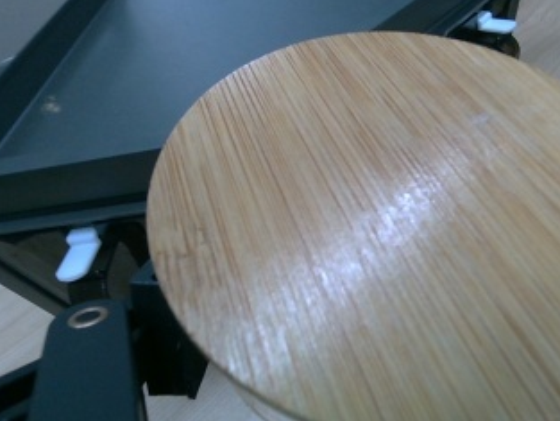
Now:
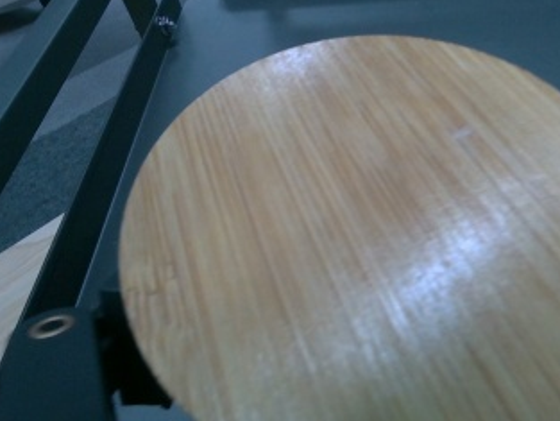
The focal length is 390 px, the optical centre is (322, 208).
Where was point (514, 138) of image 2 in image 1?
moved
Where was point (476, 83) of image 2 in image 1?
moved
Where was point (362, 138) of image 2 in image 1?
moved
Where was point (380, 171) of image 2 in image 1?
moved
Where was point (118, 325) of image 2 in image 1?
on the gripper
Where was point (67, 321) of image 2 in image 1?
on the gripper
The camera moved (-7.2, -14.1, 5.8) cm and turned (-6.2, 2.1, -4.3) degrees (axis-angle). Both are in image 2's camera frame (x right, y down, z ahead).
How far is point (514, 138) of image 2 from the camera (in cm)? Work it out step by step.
Same point in image 1: it moved, so can't triangulate
Estimated depth ~ 7.3 cm
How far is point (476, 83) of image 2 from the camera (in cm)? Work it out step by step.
Same point in image 1: it moved, so can't triangulate
Estimated depth ~ 8.3 cm
